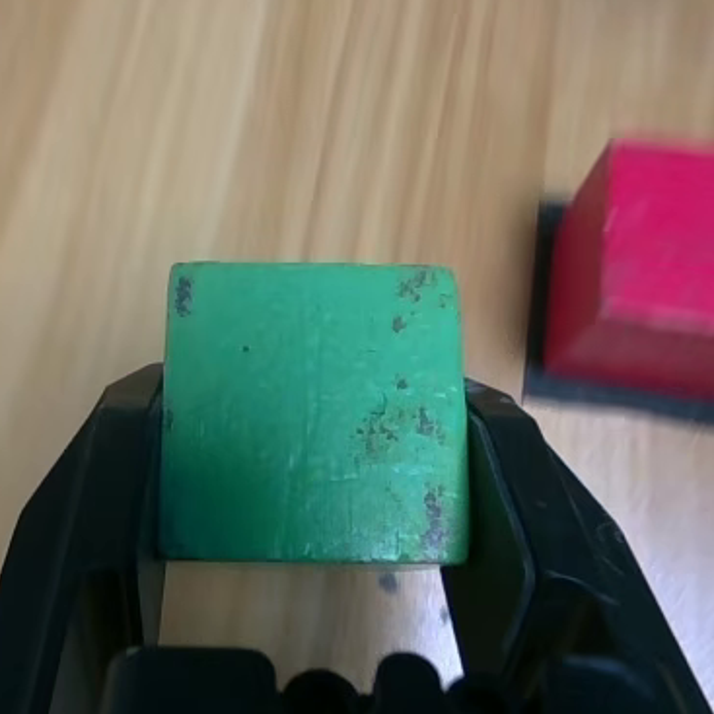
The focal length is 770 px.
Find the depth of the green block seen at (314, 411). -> Looks like 3.9 inches.
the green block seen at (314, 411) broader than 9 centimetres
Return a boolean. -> False
